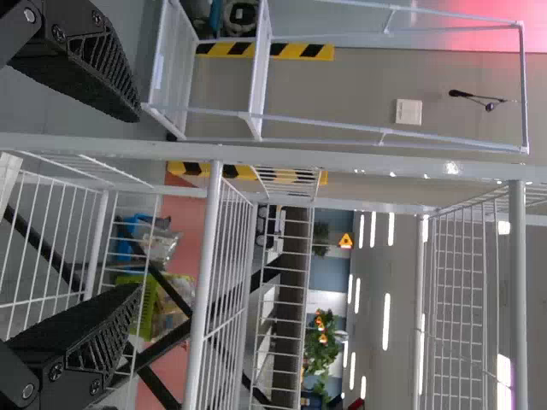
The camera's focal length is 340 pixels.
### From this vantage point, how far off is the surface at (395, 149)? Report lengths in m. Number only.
1.57

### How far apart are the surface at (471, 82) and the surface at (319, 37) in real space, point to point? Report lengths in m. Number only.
0.77

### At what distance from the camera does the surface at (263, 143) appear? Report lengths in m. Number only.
1.63

